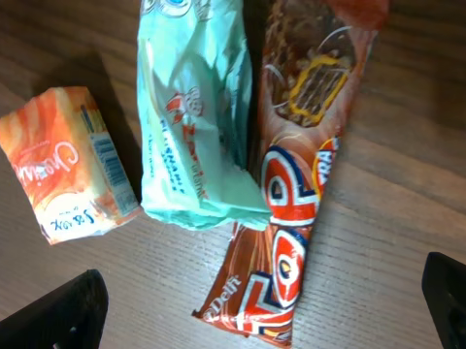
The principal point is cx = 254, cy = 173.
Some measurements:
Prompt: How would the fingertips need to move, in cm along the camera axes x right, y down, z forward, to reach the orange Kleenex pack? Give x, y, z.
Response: (-9.6, -5.2, 5.5)

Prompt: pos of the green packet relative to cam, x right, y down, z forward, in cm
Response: (-2.1, 0.8, 12.5)

